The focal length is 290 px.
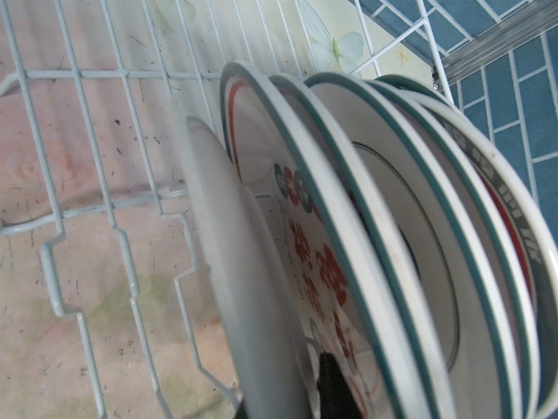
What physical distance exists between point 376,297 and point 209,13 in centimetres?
28.3

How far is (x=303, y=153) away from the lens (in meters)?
0.072

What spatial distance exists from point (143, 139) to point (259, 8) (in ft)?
0.589

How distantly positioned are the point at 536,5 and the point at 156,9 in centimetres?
50.2

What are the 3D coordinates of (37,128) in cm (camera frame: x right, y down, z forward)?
(-14.9, -4.7, 18.4)

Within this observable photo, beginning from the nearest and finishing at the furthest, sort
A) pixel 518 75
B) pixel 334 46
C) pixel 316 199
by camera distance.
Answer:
1. pixel 316 199
2. pixel 334 46
3. pixel 518 75

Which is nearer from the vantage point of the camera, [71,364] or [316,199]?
[316,199]

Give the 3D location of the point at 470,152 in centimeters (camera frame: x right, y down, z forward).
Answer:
(7.6, -2.1, 11.1)

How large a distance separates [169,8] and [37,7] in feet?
0.289

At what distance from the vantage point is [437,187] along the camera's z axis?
0.094 metres

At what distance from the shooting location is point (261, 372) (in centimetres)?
6.5

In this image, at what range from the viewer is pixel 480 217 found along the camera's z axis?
94 millimetres

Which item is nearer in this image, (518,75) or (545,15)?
(545,15)

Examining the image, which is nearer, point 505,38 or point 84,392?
point 84,392

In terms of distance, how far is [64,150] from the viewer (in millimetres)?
189

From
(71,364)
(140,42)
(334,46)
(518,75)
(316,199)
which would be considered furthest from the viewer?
(518,75)

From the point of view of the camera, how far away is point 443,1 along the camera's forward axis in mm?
408

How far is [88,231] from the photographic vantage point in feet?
0.617

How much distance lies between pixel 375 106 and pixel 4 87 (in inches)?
8.48

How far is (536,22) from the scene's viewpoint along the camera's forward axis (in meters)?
0.391

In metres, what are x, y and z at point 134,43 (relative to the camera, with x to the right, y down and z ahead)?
(-0.110, -0.118, 0.223)

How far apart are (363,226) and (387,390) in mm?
33

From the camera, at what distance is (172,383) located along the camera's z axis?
196 millimetres
